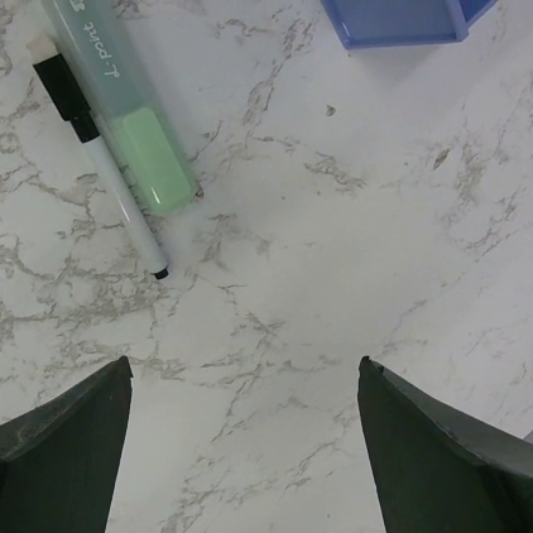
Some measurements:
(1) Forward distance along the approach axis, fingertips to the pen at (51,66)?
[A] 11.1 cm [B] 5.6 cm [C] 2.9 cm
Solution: A
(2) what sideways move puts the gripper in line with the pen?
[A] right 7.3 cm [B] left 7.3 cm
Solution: B
